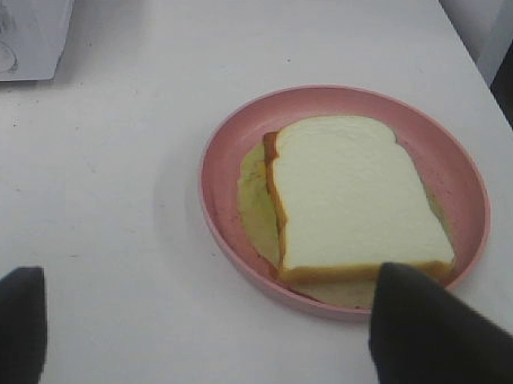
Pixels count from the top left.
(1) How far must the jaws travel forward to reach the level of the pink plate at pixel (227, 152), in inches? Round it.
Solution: 13 in.
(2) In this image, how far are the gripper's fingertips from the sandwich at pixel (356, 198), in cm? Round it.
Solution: 28 cm.
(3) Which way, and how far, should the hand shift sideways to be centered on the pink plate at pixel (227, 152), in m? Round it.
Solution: 0.02 m right.
